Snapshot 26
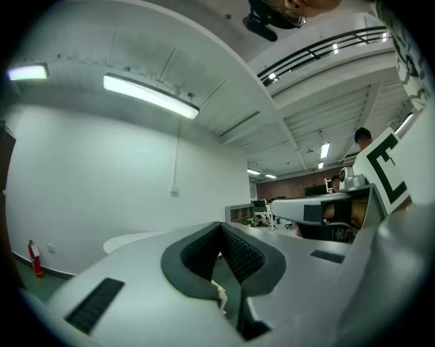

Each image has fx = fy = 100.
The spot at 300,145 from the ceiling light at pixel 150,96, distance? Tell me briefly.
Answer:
Roughly 3.45 meters in a straight line.
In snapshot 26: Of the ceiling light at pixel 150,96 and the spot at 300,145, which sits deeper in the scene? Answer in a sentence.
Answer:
The more distant is the spot at 300,145.
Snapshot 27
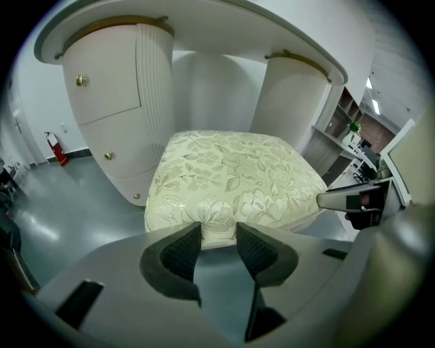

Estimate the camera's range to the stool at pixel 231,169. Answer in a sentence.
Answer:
It's about 0.14 meters away.
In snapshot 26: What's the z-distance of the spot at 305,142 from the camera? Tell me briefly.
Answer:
2.27 meters or so.
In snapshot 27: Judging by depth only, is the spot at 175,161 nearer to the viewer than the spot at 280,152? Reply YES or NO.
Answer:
YES
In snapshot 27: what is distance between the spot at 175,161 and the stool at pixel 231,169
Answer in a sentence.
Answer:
That's roughly 0.08 meters.
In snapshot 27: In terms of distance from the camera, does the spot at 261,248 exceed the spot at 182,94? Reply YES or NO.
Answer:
NO
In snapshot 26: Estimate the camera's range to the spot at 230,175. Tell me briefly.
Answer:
Maybe 2.20 meters.
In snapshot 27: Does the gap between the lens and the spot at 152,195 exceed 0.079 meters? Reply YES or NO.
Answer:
YES
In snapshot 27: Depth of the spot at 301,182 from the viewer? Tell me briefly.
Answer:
Somewhere near 0.14 meters.
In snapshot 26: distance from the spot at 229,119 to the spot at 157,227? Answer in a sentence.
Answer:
They're about 2.03 meters apart.
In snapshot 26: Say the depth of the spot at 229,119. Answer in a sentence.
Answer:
I'd estimate 1.73 meters.
